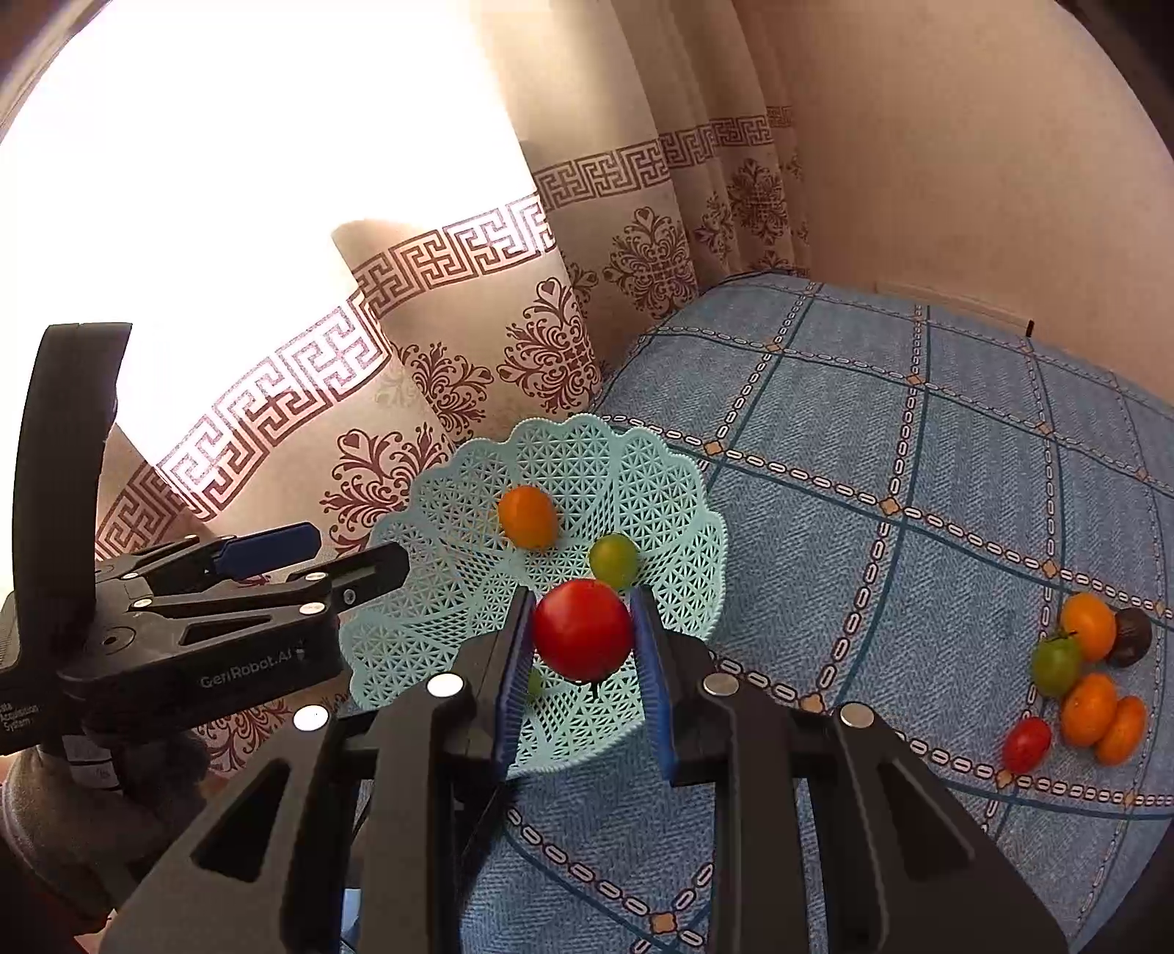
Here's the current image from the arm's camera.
Input: To make the red tomato at [580, 621] as far from the camera as the green fruit at [613, 558], which way would the red tomato at [580, 621] need to move, away from the camera or toward the camera?
(A) toward the camera (B) away from the camera
Output: (B)
Input: If a torch held at the camera lights two identical objects, which ends up lit more weakly, the orange at [527, 514] or the red tomato at [580, 621]?
(A) the red tomato (B) the orange
Output: (B)
